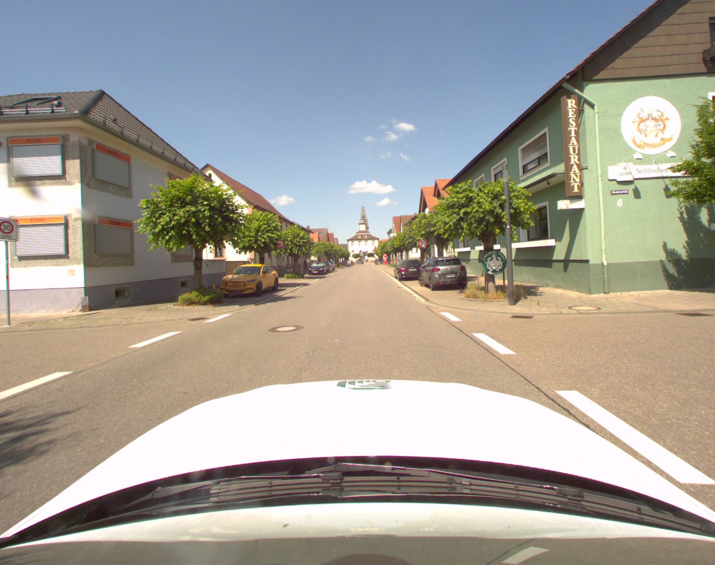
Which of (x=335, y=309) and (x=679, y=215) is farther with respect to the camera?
(x=679, y=215)

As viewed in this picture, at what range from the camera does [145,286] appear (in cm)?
1549

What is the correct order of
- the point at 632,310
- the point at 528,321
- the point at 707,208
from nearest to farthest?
the point at 528,321 → the point at 632,310 → the point at 707,208

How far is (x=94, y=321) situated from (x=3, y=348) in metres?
3.39

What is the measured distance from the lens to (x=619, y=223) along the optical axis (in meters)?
11.3

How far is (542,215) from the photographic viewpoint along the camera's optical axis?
16.9 meters

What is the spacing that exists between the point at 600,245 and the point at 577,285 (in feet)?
5.46

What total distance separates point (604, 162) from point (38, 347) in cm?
1662

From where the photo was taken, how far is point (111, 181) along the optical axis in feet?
43.0

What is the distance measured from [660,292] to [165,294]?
20.7 m

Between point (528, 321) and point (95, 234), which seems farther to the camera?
point (95, 234)

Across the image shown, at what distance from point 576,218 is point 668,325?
6208 mm

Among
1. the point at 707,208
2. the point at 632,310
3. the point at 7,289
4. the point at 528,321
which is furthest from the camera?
the point at 7,289

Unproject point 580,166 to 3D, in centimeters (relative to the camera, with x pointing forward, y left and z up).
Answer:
(1107, -766, 396)

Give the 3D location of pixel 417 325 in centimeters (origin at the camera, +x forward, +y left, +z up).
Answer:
(765, -136, -95)

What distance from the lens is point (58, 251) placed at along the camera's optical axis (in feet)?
39.1

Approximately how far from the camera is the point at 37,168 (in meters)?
11.7

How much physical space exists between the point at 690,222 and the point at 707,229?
58 centimetres

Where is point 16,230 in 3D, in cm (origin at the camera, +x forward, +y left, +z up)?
(1018, 1053, 160)

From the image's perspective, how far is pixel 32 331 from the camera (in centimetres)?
925

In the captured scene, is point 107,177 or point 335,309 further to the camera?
point 107,177

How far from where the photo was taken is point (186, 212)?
1163 centimetres

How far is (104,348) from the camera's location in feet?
22.0
